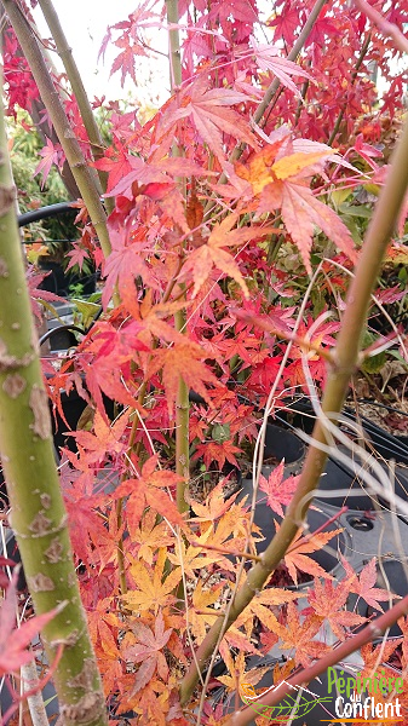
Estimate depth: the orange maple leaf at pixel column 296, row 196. 38.5 centimeters
